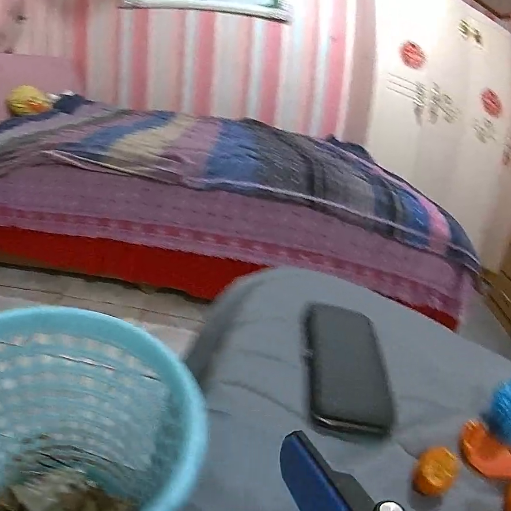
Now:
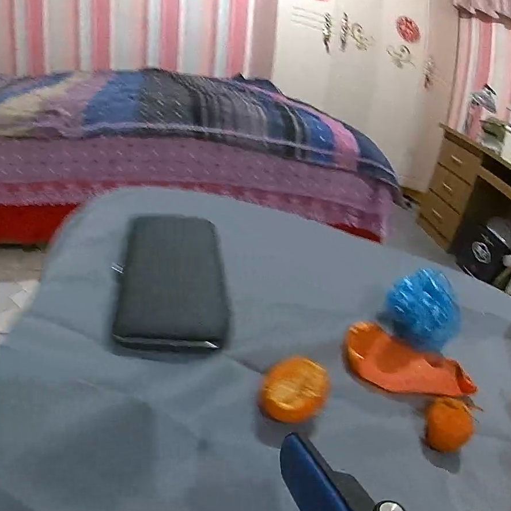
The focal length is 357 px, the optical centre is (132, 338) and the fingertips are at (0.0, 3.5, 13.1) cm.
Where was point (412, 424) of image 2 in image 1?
[496, 501]
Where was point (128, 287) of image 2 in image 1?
[320, 373]
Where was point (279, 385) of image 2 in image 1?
[428, 467]
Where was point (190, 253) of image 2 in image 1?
[360, 347]
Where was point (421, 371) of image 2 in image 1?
[505, 460]
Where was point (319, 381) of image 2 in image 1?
[451, 465]
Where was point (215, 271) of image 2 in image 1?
[378, 366]
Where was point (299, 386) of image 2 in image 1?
[441, 469]
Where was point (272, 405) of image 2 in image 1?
[425, 482]
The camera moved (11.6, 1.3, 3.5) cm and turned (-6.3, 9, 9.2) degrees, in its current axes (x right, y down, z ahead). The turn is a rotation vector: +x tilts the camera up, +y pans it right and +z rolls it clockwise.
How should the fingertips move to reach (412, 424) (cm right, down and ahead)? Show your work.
Match in image 1: (496, 501)
Lens distortion: too large to triangulate
Depth ≈ 18.2 cm
Right of the camera ≈ 19.1 cm
Down from the camera ≈ 5.9 cm
Offset = (right, down, depth) − fingertips = (19.1, 5.9, 18.2) − (0.0, 3.5, 13.1) = (19.1, 2.4, 5.1) cm
Between the fingers? no
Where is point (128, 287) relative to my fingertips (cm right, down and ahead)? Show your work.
Match in image 1: (320, 373)
Lens distortion: too large to triangulate
Depth ≈ 24.9 cm
Right of the camera = (x − centre x) × depth ÷ focal length = (128 − 132) × 24.9 ÷ 357 = -0.3 cm
Down from the camera = (y − centre y) × depth ÷ focal length = (287 − 338) × 24.9 ÷ 357 = -3.6 cm
Offset = (right, down, depth) − fingertips = (-0.3, -3.6, 24.9) − (0.0, 3.5, 13.1) = (-0.3, -7.1, 11.8) cm
Between the fingers? no
